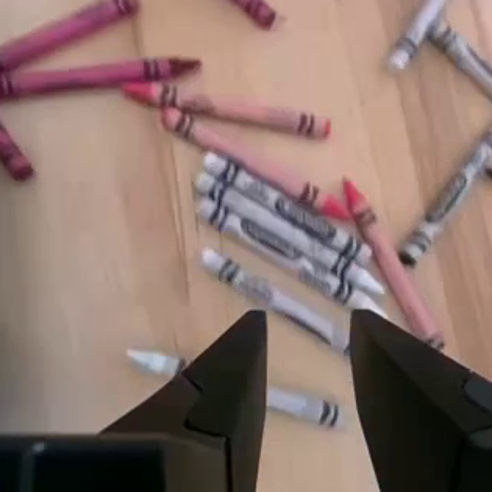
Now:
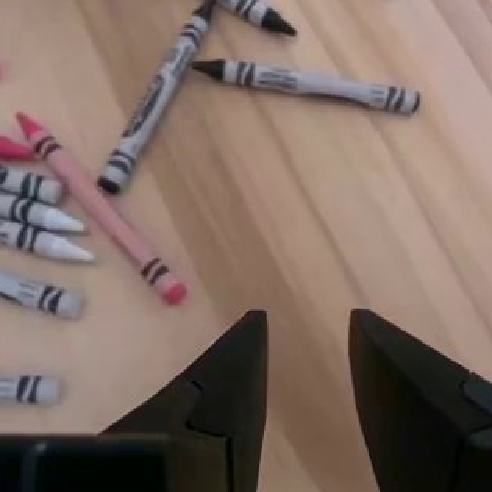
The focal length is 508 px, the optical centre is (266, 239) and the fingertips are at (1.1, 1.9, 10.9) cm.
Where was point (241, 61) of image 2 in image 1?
out of view
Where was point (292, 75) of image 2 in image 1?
out of view
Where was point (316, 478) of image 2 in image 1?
out of view
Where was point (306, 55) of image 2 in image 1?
out of view
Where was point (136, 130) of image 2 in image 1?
[439, 219]
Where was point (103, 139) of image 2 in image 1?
[404, 216]
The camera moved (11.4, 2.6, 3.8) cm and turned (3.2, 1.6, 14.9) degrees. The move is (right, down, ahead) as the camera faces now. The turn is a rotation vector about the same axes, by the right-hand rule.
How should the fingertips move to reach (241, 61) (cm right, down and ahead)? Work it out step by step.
Same point in image 1: out of view, so can't triangulate
Estimated depth ≈ 19.7 cm
Right of the camera = (x − centre x) × depth ÷ focal length = (241 − 266) × 19.7 ÷ 508 = -1.0 cm
Down from the camera = (y − centre y) × depth ÷ focal length = (61 − 239) × 19.7 ÷ 508 = -6.9 cm
From the fingertips = (right, down, depth) − fingertips = (-1.0, -6.9, 19.7) − (1.1, 1.9, 10.9) = (-2.1, -8.8, 8.8) cm
Between the fingers? no
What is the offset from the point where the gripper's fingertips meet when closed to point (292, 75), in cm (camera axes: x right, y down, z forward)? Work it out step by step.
Same point in image 1: out of view, so can't triangulate
Estimated depth ≈ 19.8 cm
Right of the camera = (x − centre x) × depth ÷ focal length = (292 − 266) × 19.8 ÷ 508 = 1.0 cm
Down from the camera = (y − centre y) × depth ÷ focal length = (75 − 239) × 19.8 ÷ 508 = -6.4 cm
From the fingertips = (right, down, depth) − fingertips = (1.0, -6.4, 19.8) − (1.1, 1.9, 10.9) = (-0.1, -8.3, 8.9) cm
Between the fingers? no
